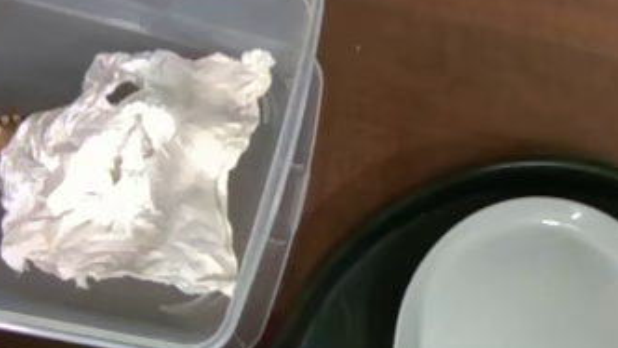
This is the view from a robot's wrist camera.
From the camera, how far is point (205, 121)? Looks like 34.6 cm.
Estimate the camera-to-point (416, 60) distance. 39.8 cm.
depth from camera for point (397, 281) Maybe 35.3 cm.
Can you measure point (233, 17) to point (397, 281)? 17.8 cm
